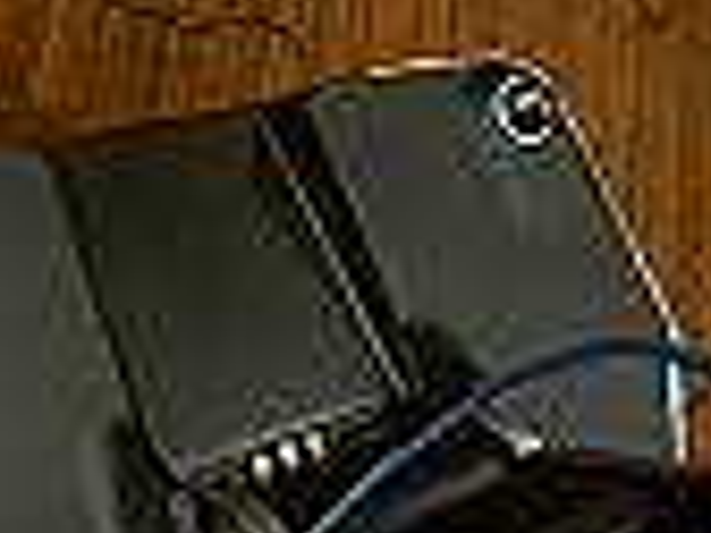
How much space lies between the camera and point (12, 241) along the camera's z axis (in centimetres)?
42.6

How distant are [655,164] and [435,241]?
0.692 m

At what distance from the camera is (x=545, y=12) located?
110.6 centimetres

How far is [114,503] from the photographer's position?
1.299ft

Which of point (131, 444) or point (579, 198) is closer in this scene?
point (131, 444)

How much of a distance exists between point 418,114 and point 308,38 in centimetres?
37.5

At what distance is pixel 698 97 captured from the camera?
3.989 ft

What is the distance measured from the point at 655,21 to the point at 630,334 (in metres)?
0.734

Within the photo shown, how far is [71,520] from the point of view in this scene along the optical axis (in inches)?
15.18

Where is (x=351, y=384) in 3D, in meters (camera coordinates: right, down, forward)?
(-0.004, 0.080, 0.524)

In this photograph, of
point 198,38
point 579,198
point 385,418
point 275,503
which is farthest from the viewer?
point 198,38

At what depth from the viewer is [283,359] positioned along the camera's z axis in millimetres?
510

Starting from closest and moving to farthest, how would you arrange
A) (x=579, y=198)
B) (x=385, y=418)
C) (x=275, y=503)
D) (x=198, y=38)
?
(x=275, y=503)
(x=385, y=418)
(x=579, y=198)
(x=198, y=38)

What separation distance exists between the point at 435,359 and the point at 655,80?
0.806 metres

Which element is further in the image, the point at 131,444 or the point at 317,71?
the point at 317,71

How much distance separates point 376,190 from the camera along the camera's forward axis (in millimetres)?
554

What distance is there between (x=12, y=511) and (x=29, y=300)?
0.119m

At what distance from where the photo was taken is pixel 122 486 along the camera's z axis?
400 millimetres

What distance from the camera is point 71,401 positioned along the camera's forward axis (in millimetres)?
406

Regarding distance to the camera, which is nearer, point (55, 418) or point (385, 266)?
point (55, 418)

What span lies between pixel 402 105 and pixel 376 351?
181 mm

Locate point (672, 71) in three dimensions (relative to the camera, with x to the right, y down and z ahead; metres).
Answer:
(0.435, -0.272, 1.198)

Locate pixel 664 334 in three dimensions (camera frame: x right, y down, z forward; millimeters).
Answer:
(233, 54, 647)
